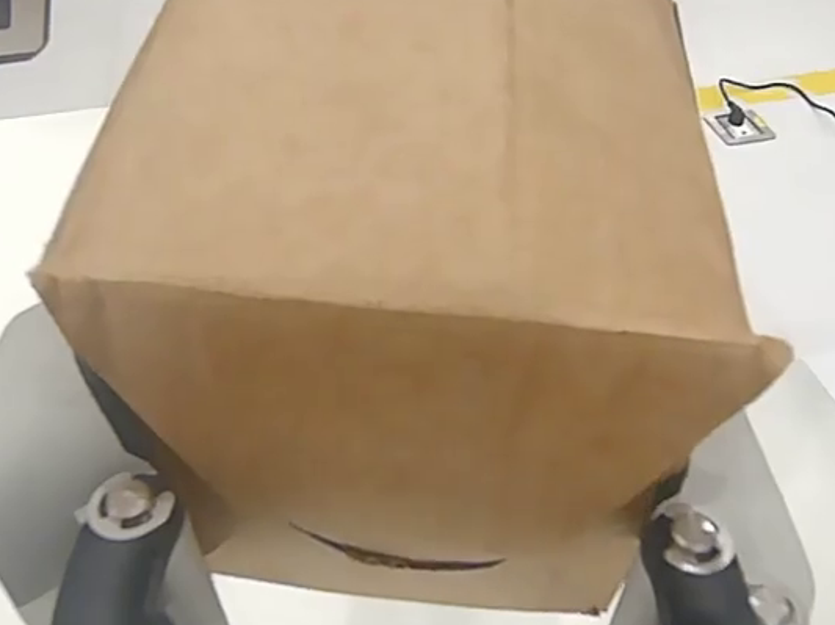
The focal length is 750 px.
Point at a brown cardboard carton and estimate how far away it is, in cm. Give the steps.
Pixel: (394, 245)
Endpoints: (67, 201), (744, 314)
Span in the image = sqrt((744 - 67)^2 + (314 - 201)^2) = 686 px
Physical span ≈ 7.3 cm
Distance from the camera = focal length * physical span / span in the image = 750 * 7.3 / 686 = 8.0 cm
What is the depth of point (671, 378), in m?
0.079
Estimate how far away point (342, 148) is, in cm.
8.4
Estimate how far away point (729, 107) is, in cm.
172.1
